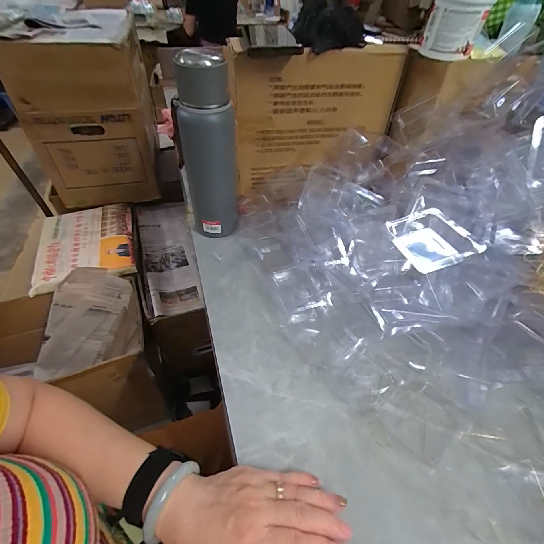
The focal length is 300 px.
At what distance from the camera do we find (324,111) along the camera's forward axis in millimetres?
520

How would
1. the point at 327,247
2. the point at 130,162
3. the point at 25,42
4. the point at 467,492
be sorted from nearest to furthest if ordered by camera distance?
the point at 467,492, the point at 327,247, the point at 25,42, the point at 130,162

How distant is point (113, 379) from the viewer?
77.5 cm

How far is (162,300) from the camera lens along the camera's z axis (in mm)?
894

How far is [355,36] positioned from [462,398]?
546mm

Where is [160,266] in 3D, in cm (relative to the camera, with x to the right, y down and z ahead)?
(-37.8, -1.8, 100.6)

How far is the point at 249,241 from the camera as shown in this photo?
532 mm

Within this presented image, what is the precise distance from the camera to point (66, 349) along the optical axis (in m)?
0.98

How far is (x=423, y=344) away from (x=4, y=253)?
2.14 meters

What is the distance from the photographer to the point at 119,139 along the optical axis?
96.9 cm

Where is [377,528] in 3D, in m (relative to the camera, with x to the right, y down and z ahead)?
(0.099, 0.242, 0.280)

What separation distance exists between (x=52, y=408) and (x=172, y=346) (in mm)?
664

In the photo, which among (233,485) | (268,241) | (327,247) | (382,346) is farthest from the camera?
(268,241)

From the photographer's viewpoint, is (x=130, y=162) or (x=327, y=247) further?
(x=130, y=162)

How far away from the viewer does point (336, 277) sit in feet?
1.51

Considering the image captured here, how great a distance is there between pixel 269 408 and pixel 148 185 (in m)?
1.01

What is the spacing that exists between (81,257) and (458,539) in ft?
3.37

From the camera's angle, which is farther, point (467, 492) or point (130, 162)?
point (130, 162)

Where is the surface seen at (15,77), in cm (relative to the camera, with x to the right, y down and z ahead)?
(-72.1, -54.6, 83.6)

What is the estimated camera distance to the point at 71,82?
862mm

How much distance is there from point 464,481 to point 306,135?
54.4 cm

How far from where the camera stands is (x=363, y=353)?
40.5cm

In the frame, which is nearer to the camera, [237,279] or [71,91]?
[237,279]
